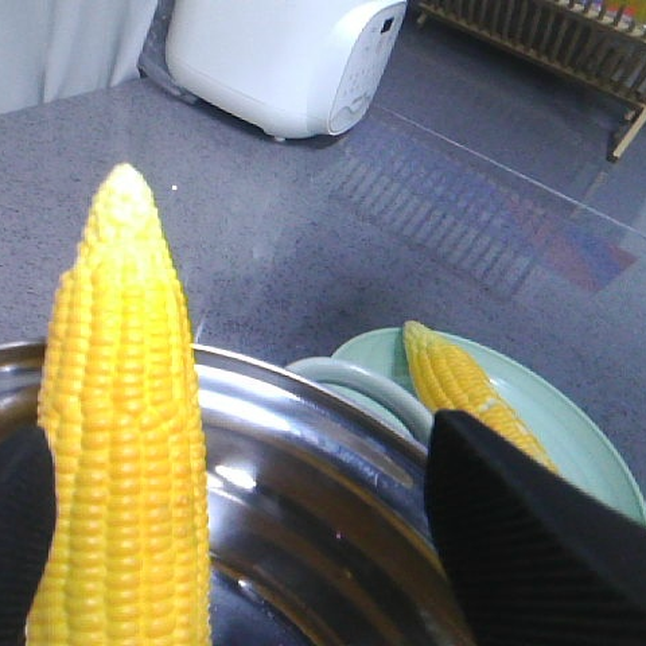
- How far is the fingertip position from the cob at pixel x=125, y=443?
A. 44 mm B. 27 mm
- A
